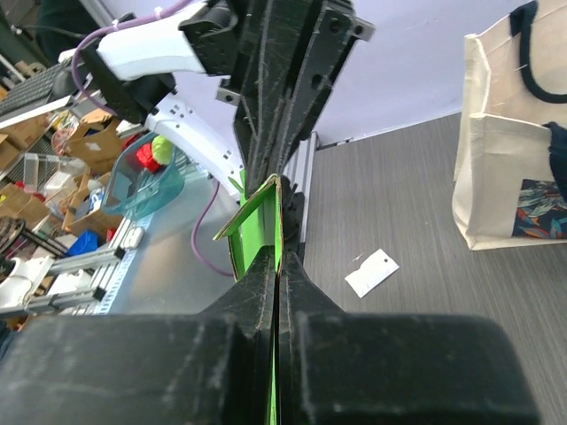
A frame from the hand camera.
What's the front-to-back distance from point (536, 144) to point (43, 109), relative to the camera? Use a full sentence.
The depth of point (43, 109) minus the depth of point (536, 144) comes out to 32.2 cm.
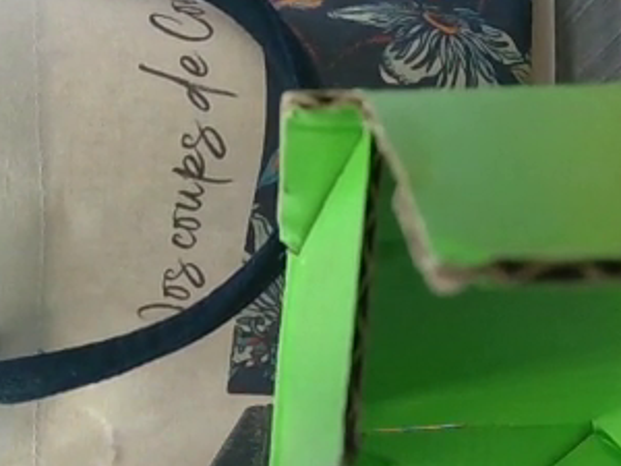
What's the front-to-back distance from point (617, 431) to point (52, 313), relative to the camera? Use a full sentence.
The depth of point (52, 313) minus the depth of point (617, 431) comes out to 10.9 cm.
